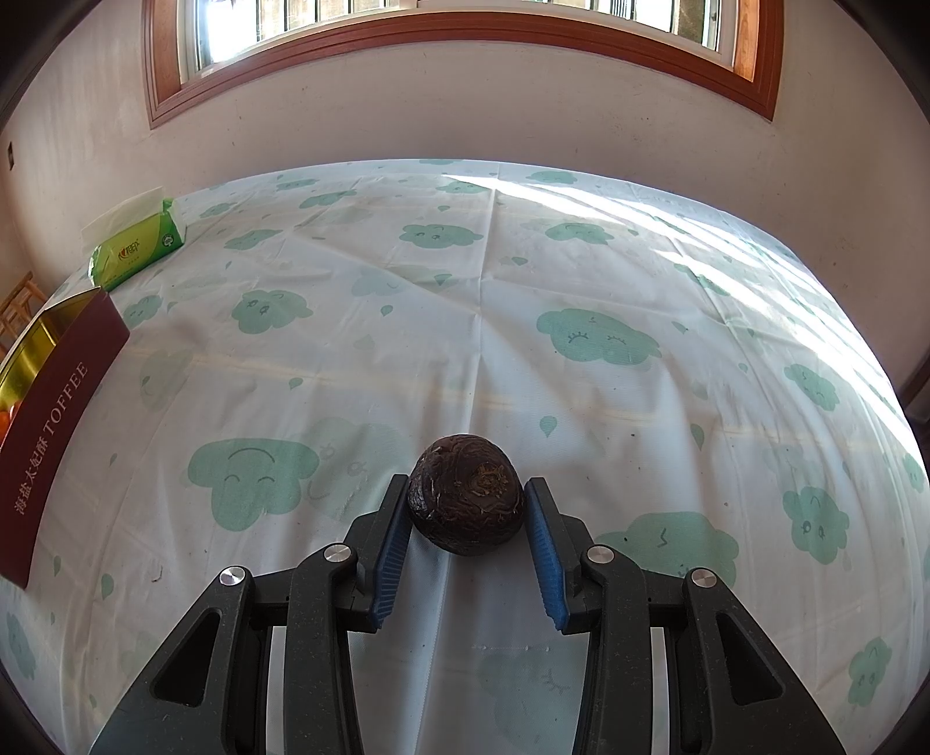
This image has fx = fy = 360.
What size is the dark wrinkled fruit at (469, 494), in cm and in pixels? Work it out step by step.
Physical span ≈ 3.6 cm
Edges: (408, 494), (522, 494)
Apparent span = 522 - 408 = 114 px
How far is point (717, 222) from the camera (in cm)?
35.5
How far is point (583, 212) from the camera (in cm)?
31.1
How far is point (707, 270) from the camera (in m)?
0.26
